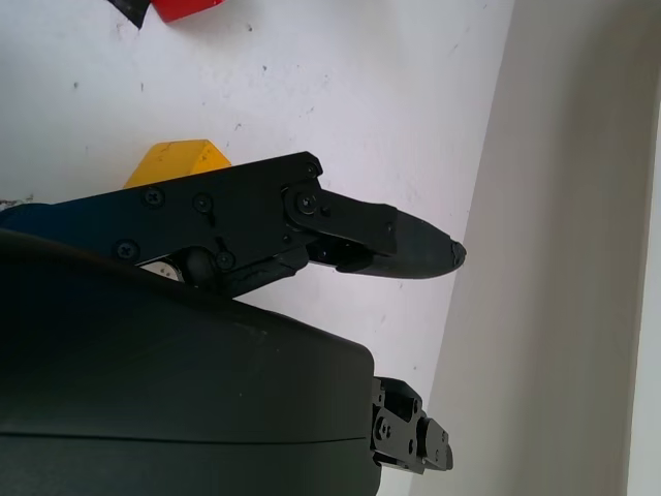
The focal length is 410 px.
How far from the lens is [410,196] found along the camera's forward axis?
507mm

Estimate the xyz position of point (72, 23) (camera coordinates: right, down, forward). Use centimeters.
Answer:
(-12.0, -10.1, 18.1)

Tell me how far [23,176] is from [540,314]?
2.135 feet

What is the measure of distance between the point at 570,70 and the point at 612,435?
603 mm

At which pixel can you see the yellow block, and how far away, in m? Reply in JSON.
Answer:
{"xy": [182, 161], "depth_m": 0.192}

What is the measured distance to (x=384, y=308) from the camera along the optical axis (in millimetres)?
475

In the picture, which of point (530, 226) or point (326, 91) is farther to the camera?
point (530, 226)

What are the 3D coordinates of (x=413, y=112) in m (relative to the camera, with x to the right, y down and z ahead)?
(0.090, -0.165, 0.489)

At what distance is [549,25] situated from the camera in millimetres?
765

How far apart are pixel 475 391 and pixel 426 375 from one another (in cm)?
8.5

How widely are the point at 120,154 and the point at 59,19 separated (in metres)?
0.061

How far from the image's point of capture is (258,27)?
0.272 m

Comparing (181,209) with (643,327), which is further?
(643,327)

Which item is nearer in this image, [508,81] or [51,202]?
[51,202]

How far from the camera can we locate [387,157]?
44.7cm

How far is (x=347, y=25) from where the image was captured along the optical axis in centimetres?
35.7

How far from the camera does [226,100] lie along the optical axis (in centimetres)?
25.6

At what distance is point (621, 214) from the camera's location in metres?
0.624
